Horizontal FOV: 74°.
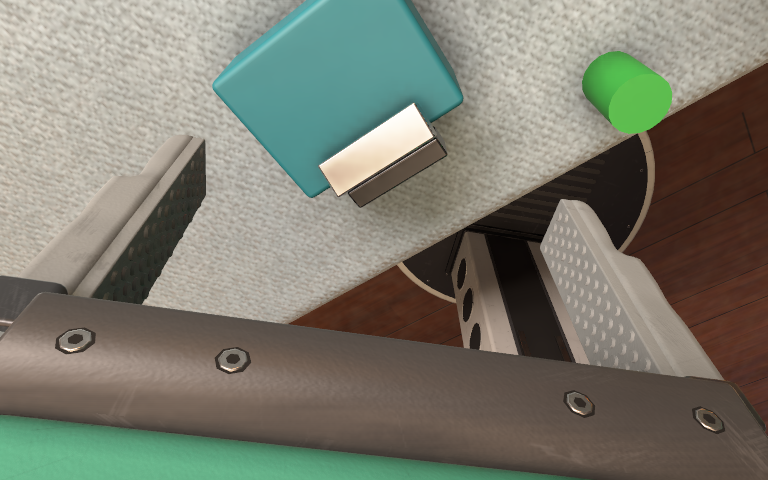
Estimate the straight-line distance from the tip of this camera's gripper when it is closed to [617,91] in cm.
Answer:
27.1

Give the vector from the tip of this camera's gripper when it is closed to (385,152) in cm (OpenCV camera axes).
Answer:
(0.1, -4.7, 19.4)

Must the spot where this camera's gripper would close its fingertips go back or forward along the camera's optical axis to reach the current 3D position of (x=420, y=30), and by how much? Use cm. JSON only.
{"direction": "forward", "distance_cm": 16.6}

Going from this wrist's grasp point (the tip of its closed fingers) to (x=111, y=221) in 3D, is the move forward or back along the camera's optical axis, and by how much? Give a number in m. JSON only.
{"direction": "back", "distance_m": 0.053}

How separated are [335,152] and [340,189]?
2.8cm

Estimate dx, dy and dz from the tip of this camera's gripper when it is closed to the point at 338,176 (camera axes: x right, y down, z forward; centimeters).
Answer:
(-3.3, -3.2, 20.6)

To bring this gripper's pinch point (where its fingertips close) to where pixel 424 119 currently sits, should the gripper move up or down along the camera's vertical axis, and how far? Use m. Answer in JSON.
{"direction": "up", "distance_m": 0.067}

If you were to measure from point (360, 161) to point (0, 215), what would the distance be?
0.37m

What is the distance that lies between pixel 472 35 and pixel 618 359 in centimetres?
33.4

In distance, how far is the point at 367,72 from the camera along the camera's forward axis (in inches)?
13.52

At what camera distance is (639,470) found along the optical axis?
0.224ft

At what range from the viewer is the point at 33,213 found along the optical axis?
0.49 m

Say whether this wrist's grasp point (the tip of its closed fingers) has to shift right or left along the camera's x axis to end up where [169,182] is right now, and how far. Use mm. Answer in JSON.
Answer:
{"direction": "left", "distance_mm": 54}

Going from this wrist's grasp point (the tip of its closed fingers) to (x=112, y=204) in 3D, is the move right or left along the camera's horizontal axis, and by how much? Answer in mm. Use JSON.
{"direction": "left", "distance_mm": 61}

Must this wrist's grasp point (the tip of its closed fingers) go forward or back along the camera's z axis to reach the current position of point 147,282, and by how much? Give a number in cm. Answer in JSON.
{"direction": "back", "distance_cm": 4.2}

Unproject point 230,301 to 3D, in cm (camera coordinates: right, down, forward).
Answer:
(-16.4, 6.6, 55.0)

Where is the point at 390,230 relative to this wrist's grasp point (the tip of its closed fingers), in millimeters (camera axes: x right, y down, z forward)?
(6, 5, 334)

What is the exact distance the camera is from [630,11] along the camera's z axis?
1.269 feet

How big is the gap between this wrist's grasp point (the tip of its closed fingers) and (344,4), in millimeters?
206

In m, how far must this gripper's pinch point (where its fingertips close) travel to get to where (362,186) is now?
0.22
